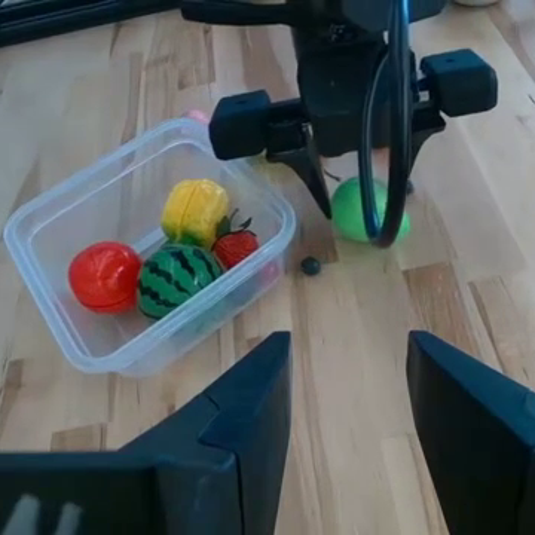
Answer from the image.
Query: If you measured straight from the striped watermelon at pixel (183, 268) to the red ball at pixel (107, 265) with a ruler, what would you get, in mm?
Result: 57 millimetres
Query: For a two-finger grasp, how wide is the red ball at pixel (107, 265), in mm?
Result: 47 millimetres
Query: I want to know how far the striped watermelon at pixel (183, 268) is from the camera. [mm]
Result: 335 millimetres
